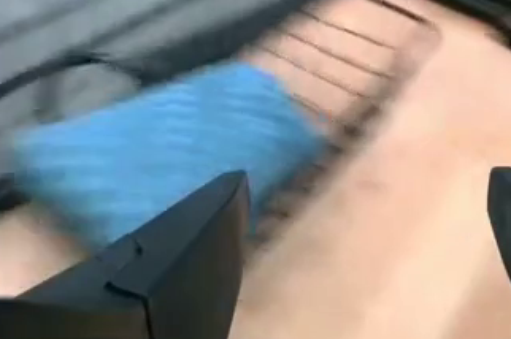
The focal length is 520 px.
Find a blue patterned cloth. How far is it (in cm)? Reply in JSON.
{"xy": [116, 162], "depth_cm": 31.2}
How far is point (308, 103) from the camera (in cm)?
50.4
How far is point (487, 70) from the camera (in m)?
0.58
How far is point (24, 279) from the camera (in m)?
0.34
